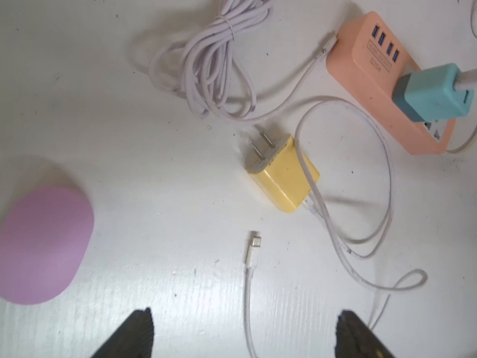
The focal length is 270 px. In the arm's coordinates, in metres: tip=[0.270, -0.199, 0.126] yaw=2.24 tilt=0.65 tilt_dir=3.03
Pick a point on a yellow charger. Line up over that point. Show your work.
Yellow charger: at (284, 175)
Spot straight below the gripper: (170, 243)
Error right in the image ≈ 0.077 m
Error up in the image ≈ 0.045 m
Image right, in the arm's axes = (cos(yaw), sin(yaw)) = (cos(2.24), sin(2.24)) = (-0.620, 0.784)
Image up, in the arm's axes = (-sin(yaw), cos(yaw)) = (-0.784, -0.620)
Move = error right × image right + error up × image up = 0.077 × (-0.620, 0.784) + 0.045 × (-0.784, -0.620) = (-0.083, 0.032) m
New position = tip + move = (0.270, -0.199) + (-0.083, 0.032) = (0.187, -0.167) m
Distance to move = √((-0.083)² + 0.032²) = 0.089 m
Lined up before moving (within 0.02 m)? 0.089 ≥ 0.02, so no
